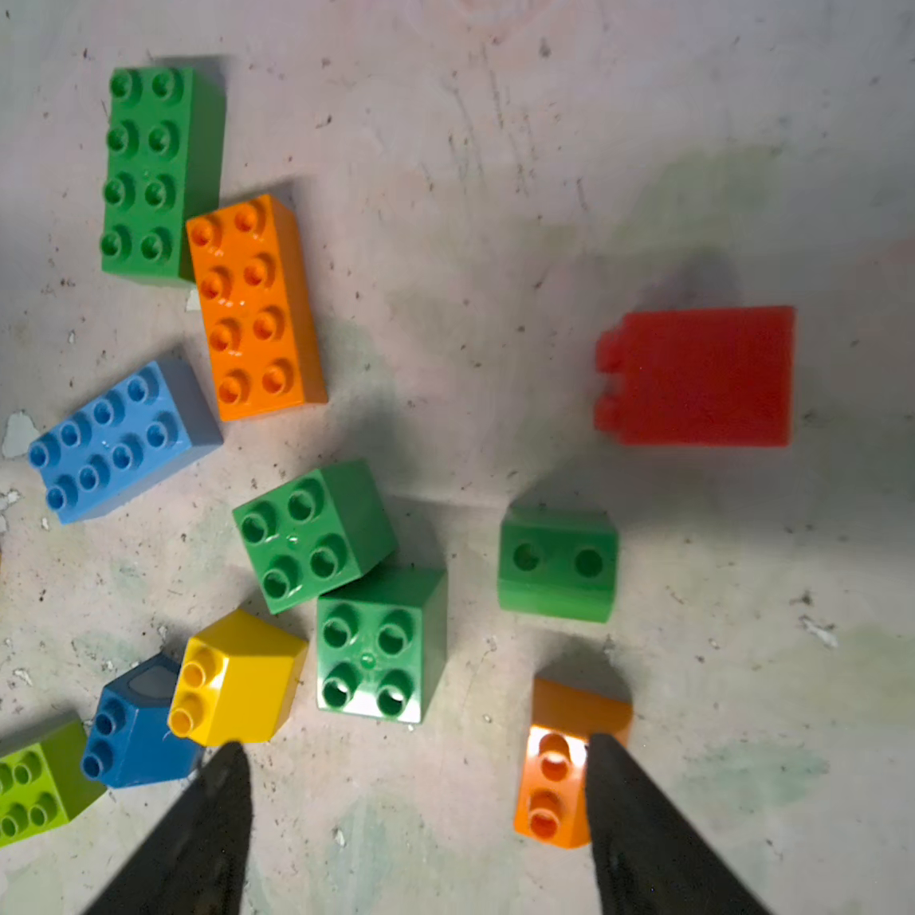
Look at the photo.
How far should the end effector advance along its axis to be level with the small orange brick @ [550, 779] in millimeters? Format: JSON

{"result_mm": 34}

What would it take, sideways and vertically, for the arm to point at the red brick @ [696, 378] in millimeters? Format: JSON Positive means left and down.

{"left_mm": -72, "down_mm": -43}

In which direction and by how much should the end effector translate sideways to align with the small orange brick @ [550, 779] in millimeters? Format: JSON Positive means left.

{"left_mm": -39}

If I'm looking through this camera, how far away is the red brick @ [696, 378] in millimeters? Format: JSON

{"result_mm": 136}

